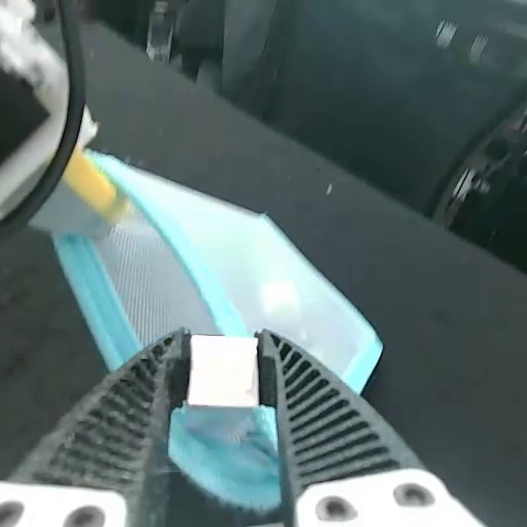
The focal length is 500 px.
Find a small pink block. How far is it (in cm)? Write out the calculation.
Location: (223, 373)
Opposite edges: (222, 407), (225, 337)
Apparent size = √((225 - 222)² + (407 - 337)²) = 70 px
Actual size ≈ 1.7 cm
Distance from the camera = focal length · actual size / apparent size = 500 · 1.7 / 70 = 12.1 cm
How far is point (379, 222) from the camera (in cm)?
43.4
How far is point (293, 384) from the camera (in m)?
0.106
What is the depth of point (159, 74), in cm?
58.3
